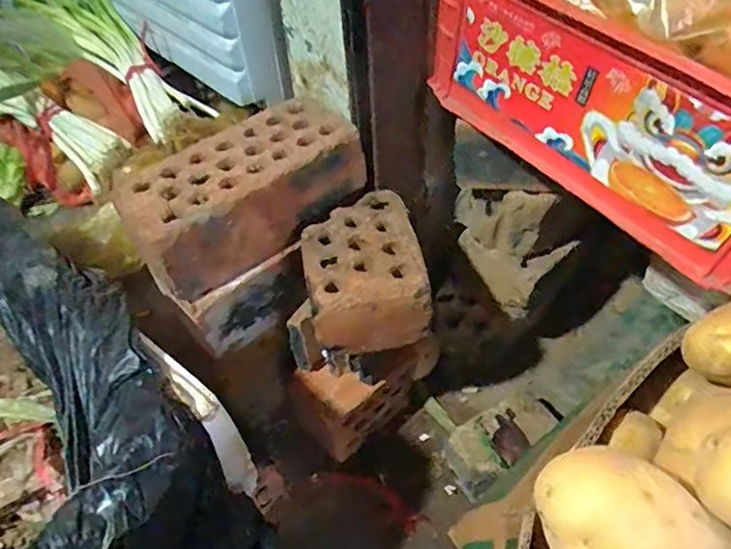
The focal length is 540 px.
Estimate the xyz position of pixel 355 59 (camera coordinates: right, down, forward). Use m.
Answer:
(-0.010, -0.202, 0.504)

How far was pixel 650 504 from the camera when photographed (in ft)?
0.865

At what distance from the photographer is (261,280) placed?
21.31 inches

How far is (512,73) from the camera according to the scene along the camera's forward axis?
0.450 metres

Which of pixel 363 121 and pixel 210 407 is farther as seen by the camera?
pixel 363 121

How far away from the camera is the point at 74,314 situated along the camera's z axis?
1.368ft

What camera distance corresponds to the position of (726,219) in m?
0.372

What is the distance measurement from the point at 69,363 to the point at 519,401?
0.477m

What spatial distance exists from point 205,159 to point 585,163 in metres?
0.342

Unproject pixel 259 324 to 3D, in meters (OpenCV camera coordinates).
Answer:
(-0.113, 0.053, 0.573)

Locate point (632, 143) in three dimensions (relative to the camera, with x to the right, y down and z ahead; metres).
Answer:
(0.198, -0.097, 0.399)

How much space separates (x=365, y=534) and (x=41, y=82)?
66.4 centimetres

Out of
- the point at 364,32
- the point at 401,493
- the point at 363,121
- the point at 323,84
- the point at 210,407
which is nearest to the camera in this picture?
the point at 210,407

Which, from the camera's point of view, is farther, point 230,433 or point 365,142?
point 365,142

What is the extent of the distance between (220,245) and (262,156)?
9.6 cm

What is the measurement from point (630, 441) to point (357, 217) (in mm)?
302

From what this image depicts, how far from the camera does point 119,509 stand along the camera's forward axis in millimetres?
320

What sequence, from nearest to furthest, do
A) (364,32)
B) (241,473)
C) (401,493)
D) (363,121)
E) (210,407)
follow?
(210,407), (241,473), (364,32), (363,121), (401,493)

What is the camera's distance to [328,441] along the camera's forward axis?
598 mm

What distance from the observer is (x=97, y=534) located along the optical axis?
31.3 cm

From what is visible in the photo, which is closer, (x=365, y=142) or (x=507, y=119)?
(x=507, y=119)

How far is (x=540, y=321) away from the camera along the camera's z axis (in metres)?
0.708

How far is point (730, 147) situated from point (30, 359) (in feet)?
1.727
